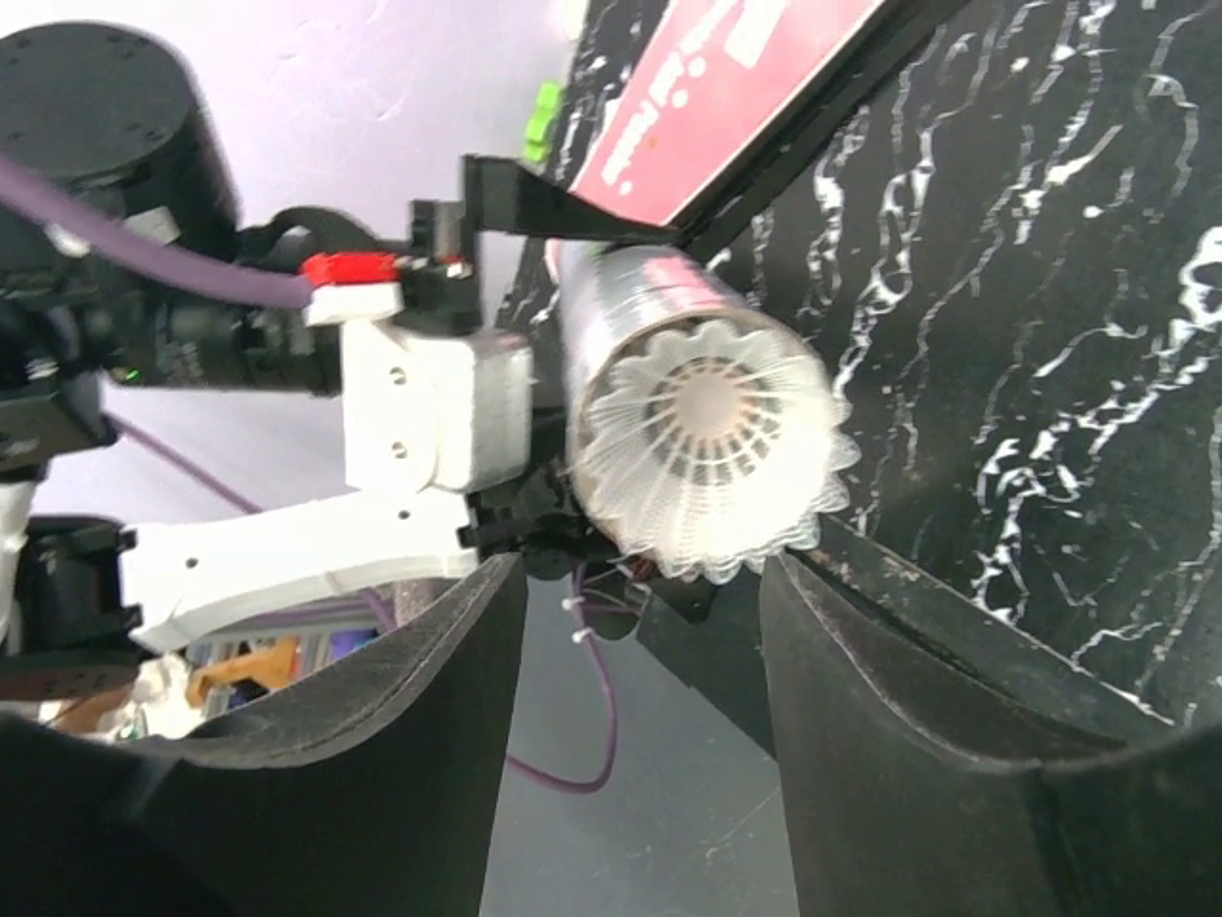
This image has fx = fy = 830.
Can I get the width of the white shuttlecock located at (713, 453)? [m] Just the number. 0.067
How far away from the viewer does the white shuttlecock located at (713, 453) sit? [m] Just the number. 0.220
